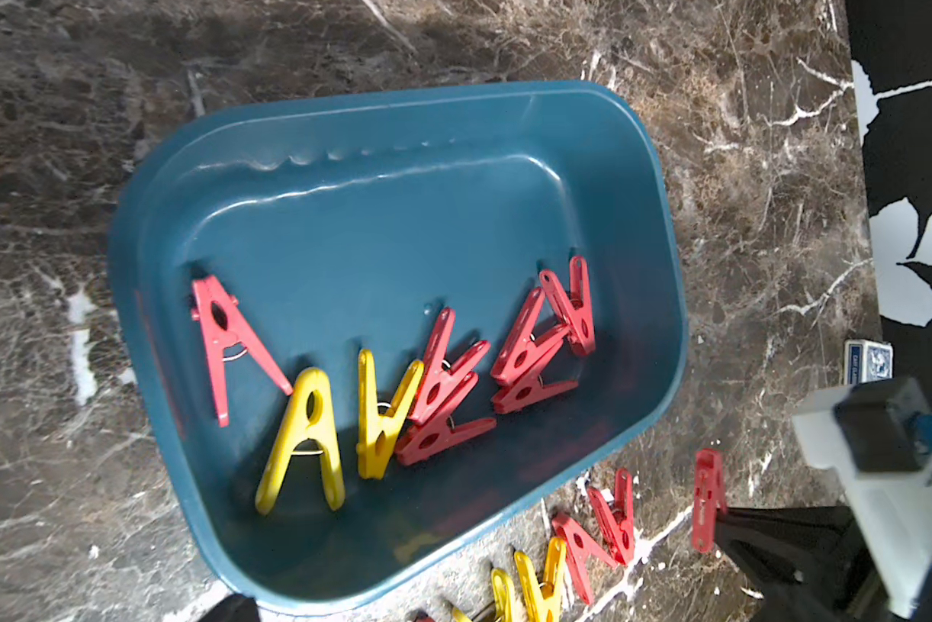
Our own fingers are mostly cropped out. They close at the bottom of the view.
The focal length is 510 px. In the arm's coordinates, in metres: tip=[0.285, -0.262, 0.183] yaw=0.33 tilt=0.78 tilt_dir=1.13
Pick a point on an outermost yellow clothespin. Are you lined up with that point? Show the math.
Outermost yellow clothespin: at (311, 406)
Where the gripper would land if lowered straight down: (299, 463)
Error right in the picture ≈ 0.005 m
Error up in the picture ≈ 0.023 m
Picture right, in the arm's axes = (cos(yaw), sin(yaw)) = (cos(0.33), sin(0.33)) = (0.946, 0.324)
Picture up, in the arm's axes = (-sin(yaw), cos(yaw)) = (-0.324, 0.946)
Move = error right × picture right + error up × picture up = 0.005 × (0.946, 0.324) + 0.023 × (-0.324, 0.946) = (-0.003, 0.023) m
New position = tip + move = (0.285, -0.262) + (-0.003, 0.023) = (0.282, -0.239) m
Distance to move = √((-0.003)² + 0.023²) = 0.023 m
Lined up (within 0.02 m)? 0.023 ≥ 0.02, so no
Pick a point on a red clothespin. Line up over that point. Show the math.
Red clothespin: at (224, 327)
Where the gripper would land if lowered straight down: (299, 463)
Error right in the picture ≈ -0.032 m
Error up in the picture ≈ 0.055 m
Picture right, in the arm's axes = (cos(yaw), sin(yaw)) = (cos(0.33), sin(0.33)) = (0.946, 0.324)
Picture up, in the arm's axes = (-sin(yaw), cos(yaw)) = (-0.324, 0.946)
Move = error right × picture right + error up × picture up = -0.032 × (0.946, 0.324) + 0.055 × (-0.324, 0.946) = (-0.048, 0.042) m
New position = tip + move = (0.285, -0.262) + (-0.048, 0.042) = (0.237, -0.220) m
Distance to move = √((-0.048)² + 0.042²) = 0.064 m
Lined up before the move (within 0.02 m)? 0.064 ≥ 0.02, so no
